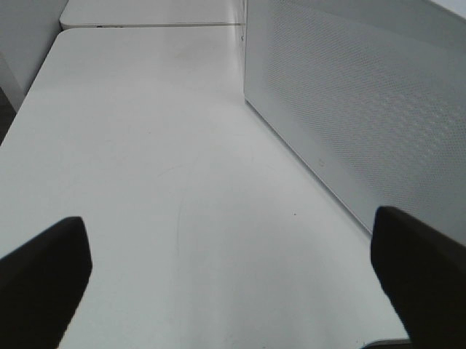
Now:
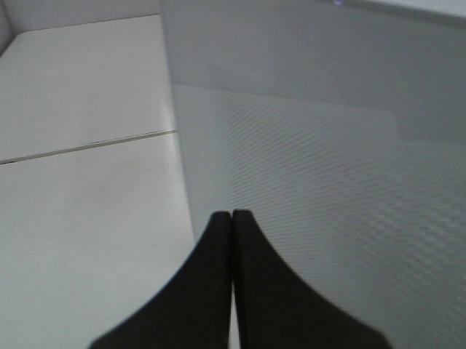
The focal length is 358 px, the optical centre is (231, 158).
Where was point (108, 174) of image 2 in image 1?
[187, 46]
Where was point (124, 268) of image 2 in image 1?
[196, 100]
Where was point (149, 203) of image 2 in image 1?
[213, 69]
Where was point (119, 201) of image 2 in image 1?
[194, 64]
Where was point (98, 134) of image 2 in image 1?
[180, 18]
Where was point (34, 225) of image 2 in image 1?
[140, 68]
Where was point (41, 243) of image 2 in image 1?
[146, 79]
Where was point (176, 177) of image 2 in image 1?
[233, 56]
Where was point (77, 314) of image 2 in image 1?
[169, 117]
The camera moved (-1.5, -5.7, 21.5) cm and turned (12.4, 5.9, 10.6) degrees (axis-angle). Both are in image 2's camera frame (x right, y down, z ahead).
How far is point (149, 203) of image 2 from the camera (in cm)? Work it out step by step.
Same point in image 1: (213, 69)
Lens distortion: small
With the camera's turn undone = (213, 69) rotated by (-12.4, -5.9, -10.6) degrees = (168, 155)
Shift in y = 155 − 203 = -48 px
Pixels from centre = 155 − 158 = -3 px
Depth = (focal length × move down − pixels from centre × move ahead) / shift = (358 × (-5.7) − (-3) × 21.5) / (-48) = (-2040.6 − (-64.5)) / (-48) = -1976.1 / (-48) = 41.2 cm
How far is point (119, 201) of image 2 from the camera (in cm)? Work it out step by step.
Same point in image 1: (194, 64)
Lens distortion: small
With the camera's turn undone = (194, 64) rotated by (-12.4, -5.9, -10.6) degrees = (148, 154)
Shift in y = 154 − 201 = -47 px
Pixels from centre = 154 − 158 = -4 px
Depth = (focal length × move down − pixels from centre × move ahead) / shift = (358 × (-5.7) − (-4) × 21.5) / (-47) = (-2040.6 − (-86)) / (-47) = -1954.6 / (-47) = 41.6 cm
